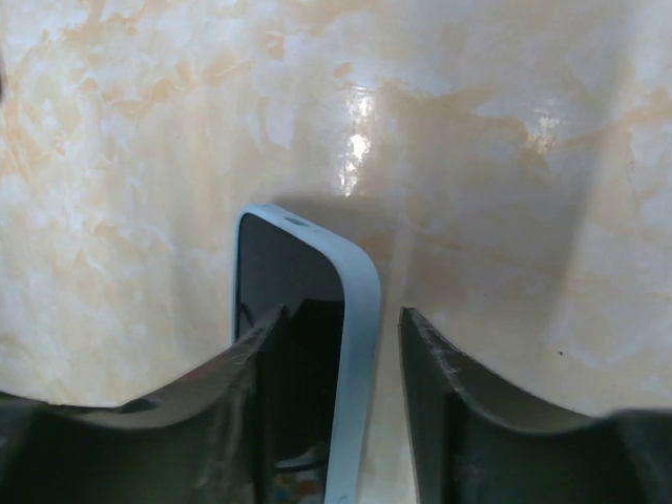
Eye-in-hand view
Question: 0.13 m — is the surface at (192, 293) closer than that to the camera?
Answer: no

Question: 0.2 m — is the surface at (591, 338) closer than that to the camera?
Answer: yes

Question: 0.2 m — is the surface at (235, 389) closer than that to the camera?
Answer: yes

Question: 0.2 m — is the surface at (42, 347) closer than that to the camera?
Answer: no

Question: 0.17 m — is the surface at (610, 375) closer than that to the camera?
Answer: yes

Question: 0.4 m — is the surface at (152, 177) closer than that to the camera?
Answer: yes

